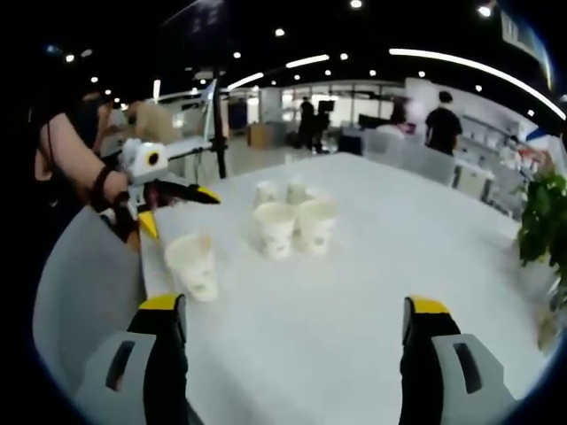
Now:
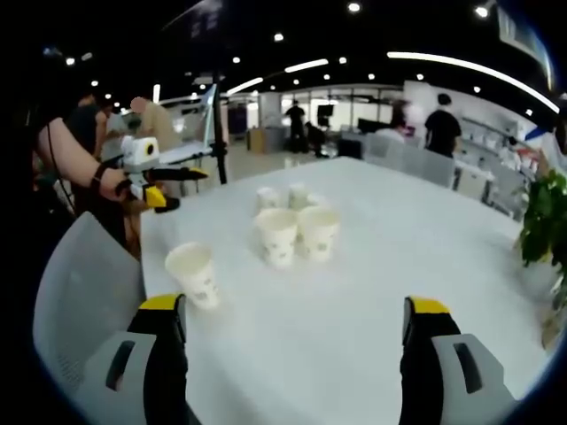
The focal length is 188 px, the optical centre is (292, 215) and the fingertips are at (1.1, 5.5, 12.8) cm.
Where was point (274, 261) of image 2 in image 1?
[272, 254]
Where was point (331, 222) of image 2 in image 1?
[329, 217]
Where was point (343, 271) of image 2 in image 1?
[340, 265]
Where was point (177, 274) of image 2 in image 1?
[176, 266]
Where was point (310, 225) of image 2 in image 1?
[308, 219]
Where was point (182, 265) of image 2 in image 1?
[181, 257]
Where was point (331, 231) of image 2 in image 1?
[329, 225]
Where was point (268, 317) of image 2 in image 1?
[265, 309]
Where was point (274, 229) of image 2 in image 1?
[272, 223]
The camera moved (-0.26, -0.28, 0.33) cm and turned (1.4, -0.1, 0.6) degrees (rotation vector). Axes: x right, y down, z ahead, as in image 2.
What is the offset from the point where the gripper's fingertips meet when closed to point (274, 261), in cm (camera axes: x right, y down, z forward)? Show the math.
In image 1: (272, 254)
Lens distortion: small
With the camera's turn undone = (272, 254) rotated by (-1.4, 0.1, -0.6) degrees = (273, 259)
Disparity in y = 259 - 261 = -2 px, too small to triangulate
Depth ~ 32.6 cm
Right of the camera ~ -3.3 cm
Down from the camera ~ 8.3 cm
From the fingertips = (right, down, depth) - fingertips = (-3.3, 8.3, 32.6) - (1.1, 5.5, 12.8) = (-4.4, 2.8, 19.8) cm
If I closed now, would that point be between the fingertips? no
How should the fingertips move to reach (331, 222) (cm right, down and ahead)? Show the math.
In image 1: (329, 217)
Lens distortion: small
With the camera's turn undone = (329, 217) rotated by (-1.4, 0.1, -0.6) degrees = (329, 221)
Disparity in x = 329 - 331 = -2 px, too small to triangulate
Depth ~ 31.4 cm
Right of the camera ~ 6.6 cm
Down from the camera ~ 1.3 cm
From the fingertips = (right, down, depth) - fingertips = (6.6, 1.3, 31.4) - (1.1, 5.5, 12.8) = (5.5, -4.2, 18.6) cm
If I closed now, would that point be between the fingertips? no
